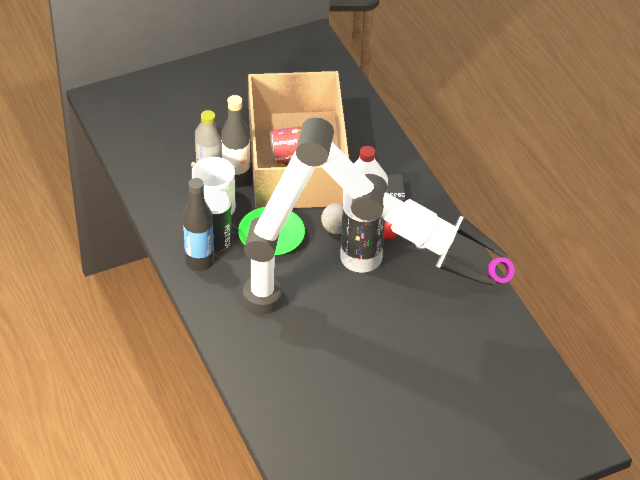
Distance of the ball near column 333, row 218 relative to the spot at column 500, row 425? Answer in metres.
0.59 m
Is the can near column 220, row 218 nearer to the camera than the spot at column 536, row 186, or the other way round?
the can near column 220, row 218
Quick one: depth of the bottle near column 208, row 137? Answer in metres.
3.57 m
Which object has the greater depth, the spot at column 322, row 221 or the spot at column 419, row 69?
the spot at column 419, row 69
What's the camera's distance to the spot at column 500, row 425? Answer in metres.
3.23 m
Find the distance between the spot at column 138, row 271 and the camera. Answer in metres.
4.33 m
